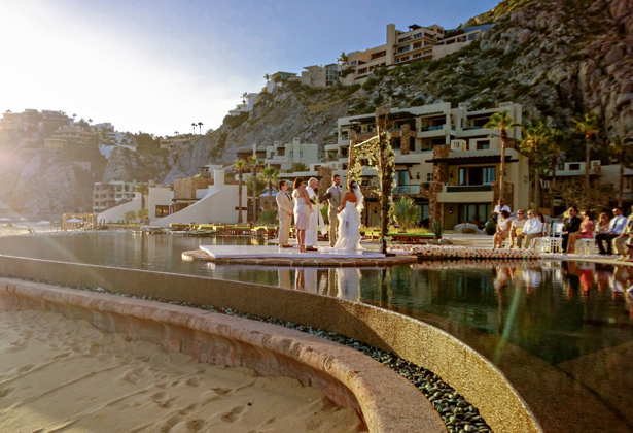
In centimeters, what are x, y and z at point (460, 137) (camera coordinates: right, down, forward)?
(1327, -725, 4697)

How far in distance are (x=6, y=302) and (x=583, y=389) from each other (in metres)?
8.86

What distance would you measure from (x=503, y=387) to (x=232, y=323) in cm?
299

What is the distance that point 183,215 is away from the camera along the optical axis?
4244cm

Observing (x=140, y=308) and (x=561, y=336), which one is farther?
(x=140, y=308)

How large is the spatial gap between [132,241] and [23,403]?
15234 millimetres

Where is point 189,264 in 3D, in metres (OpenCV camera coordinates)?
(-2.51, 0.95, 10.12)

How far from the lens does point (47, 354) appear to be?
20.5 ft

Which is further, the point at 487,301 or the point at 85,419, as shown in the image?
the point at 487,301

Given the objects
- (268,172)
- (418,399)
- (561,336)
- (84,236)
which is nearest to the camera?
(418,399)

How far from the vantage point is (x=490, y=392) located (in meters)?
3.10

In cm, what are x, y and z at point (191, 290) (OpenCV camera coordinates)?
(-167, 99, 685)

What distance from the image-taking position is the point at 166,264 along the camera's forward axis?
395 inches

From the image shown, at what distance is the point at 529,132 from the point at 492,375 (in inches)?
1470

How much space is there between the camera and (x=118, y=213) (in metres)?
54.5

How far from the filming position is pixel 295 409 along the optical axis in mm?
4168

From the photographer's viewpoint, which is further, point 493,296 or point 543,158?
point 543,158

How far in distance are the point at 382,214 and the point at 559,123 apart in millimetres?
56428

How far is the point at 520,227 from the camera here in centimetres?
1441

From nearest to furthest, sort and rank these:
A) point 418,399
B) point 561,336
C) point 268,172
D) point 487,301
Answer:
point 418,399, point 561,336, point 487,301, point 268,172

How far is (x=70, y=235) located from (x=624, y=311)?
24.7m

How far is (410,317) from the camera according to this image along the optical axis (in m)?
4.55

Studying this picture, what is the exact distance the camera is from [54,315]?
25.0ft
